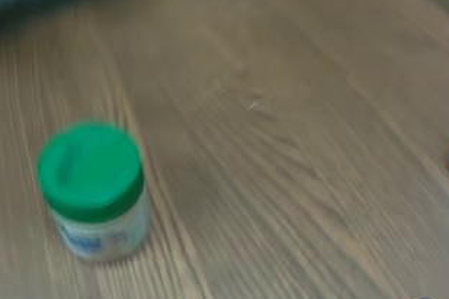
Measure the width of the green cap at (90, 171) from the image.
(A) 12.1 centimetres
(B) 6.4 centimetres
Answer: B
